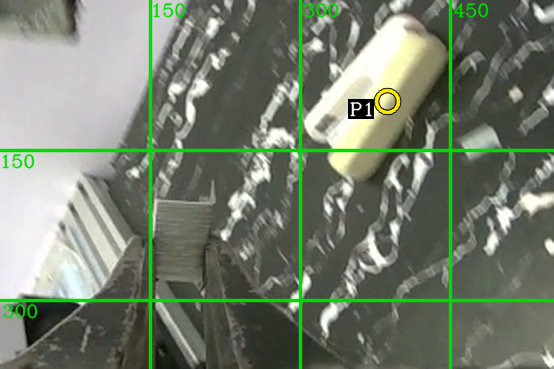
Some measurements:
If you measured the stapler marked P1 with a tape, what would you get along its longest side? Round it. 10 cm
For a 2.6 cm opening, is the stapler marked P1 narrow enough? No
